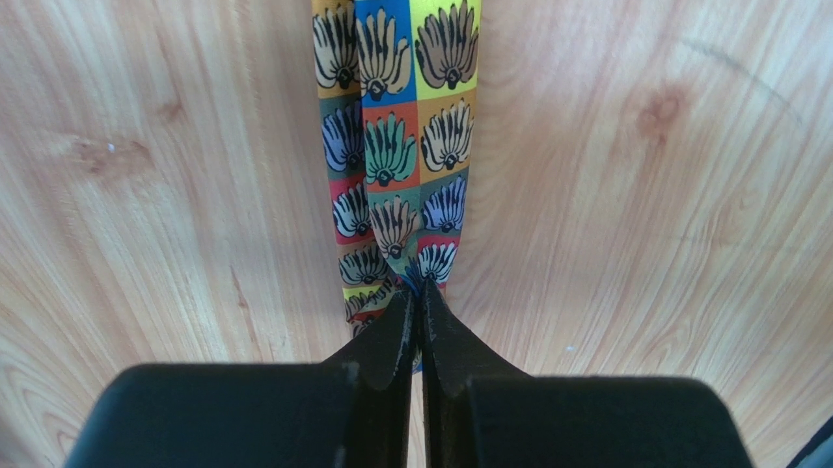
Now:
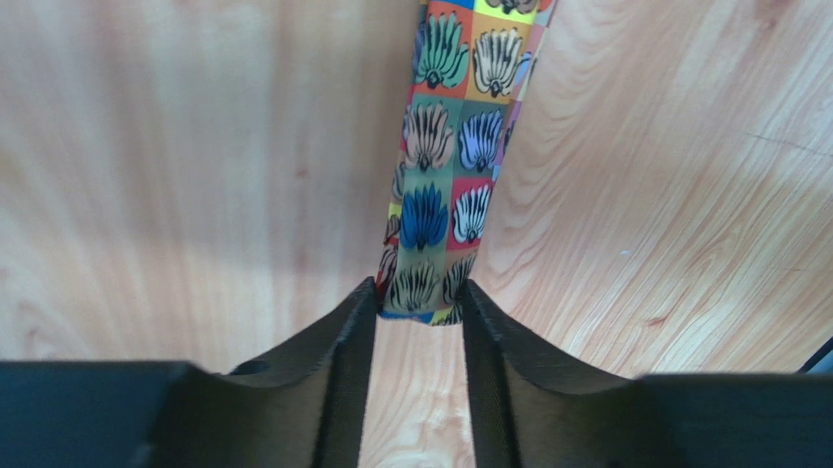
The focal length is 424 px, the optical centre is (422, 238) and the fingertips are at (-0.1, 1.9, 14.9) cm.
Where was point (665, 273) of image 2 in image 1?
[619, 363]
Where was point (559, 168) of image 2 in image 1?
[480, 282]
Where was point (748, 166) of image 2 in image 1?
[679, 264]
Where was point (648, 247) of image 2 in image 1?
[594, 343]
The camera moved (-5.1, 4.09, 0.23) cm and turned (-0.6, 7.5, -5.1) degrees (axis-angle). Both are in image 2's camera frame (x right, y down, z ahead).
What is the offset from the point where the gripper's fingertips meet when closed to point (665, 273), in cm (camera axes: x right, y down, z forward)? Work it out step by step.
In image 1: (619, 363)
Lens distortion: small
Corrected for the turn = (619, 363) rotated by (0.6, -7.5, 5.1) degrees = (544, 366)
Parallax in x = 544 - 665 = -121 px
Pixels from centre = 544 - 422 = 122 px
Depth = (focal length * move right - pixels from centre * move ahead) / parallax = (424 * (-5.1) - 122 * 0.23) / (-121) = (-2162.4 - 28.06) / (-121) = -2190.46 / (-121) = 18.1 cm
Right of the camera = (x - centre x) * depth / focal length = (665 - 422) * 18.1 / 424 = 10.4 cm
Down from the camera = (y - centre y) * depth / focal length = (273 - 238) * 18.1 / 424 = 1.5 cm
Offset = (right, down, depth) - fingertips = (10.4, 1.5, 18.1) - (-0.1, 1.9, 14.9) = (10.5, -0.4, 3.2) cm
Would the fingertips close on that exact spot? no
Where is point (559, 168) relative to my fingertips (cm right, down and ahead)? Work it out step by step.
In image 1: (480, 282)
Lens distortion: small
Corrected for the turn = (480, 282) rotated by (0.6, -7.5, 5.1) degrees = (420, 280)
Parallax in x = 420 - 559 = -139 px
Pixels from centre = 420 - 422 = -2 px
Depth = (focal length * move right - pixels from centre * move ahead) / parallax = (424 * (-5.1) - (-2) * 0.23) / (-139) = (-2162.4 - (-0.46)) / (-139) = -2161.94 / (-139) = 15.6 cm
Right of the camera = (x - centre x) * depth / focal length = (559 - 422) * 15.6 / 424 = 5.0 cm
Down from the camera = (y - centre y) * depth / focal length = (168 - 238) * 15.6 / 424 = -2.6 cm
Offset = (right, down, depth) - fingertips = (5.0, -2.6, 15.6) - (-0.1, 1.9, 14.9) = (5.1, -4.5, 0.7) cm
Would the fingertips close on that exact spot? no
